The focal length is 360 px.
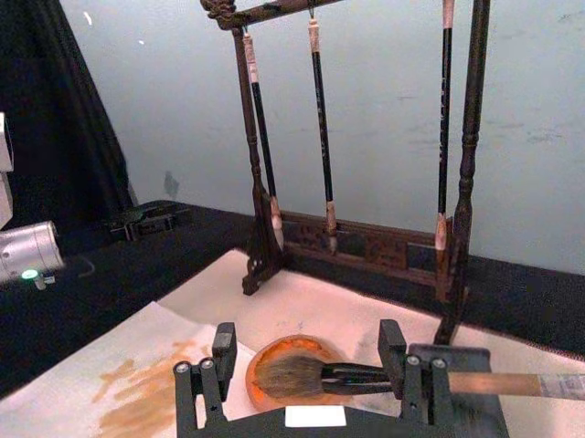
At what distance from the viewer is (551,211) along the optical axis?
432 millimetres

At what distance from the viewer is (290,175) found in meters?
0.66

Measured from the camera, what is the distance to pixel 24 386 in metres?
0.40

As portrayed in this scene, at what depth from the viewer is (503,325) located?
0.38 m

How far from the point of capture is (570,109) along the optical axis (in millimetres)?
383

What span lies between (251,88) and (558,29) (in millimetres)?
322

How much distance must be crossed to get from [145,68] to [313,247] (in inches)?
23.47

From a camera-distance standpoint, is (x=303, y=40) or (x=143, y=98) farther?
(x=143, y=98)

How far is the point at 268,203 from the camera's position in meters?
0.47

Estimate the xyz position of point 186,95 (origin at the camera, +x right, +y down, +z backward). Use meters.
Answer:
(-0.213, -0.256, -0.737)

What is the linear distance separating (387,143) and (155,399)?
17.01 inches

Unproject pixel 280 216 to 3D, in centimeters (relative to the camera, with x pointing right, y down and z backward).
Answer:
(-1.3, -0.3, -46.6)

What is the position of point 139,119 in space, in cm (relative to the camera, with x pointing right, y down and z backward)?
(-36.9, -24.6, -87.5)

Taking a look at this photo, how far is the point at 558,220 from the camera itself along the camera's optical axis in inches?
16.98

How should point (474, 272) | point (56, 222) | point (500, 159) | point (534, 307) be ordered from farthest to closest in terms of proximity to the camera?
point (56, 222) > point (474, 272) > point (500, 159) > point (534, 307)

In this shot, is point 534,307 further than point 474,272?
No

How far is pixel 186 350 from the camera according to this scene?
0.40 m

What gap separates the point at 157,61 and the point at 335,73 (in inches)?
16.75

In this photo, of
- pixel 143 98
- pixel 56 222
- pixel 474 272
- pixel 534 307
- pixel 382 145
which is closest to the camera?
pixel 534 307

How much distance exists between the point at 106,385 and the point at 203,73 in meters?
0.55

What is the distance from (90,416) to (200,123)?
0.56 meters

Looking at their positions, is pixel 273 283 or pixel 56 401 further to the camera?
pixel 273 283

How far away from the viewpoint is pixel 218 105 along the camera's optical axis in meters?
0.70
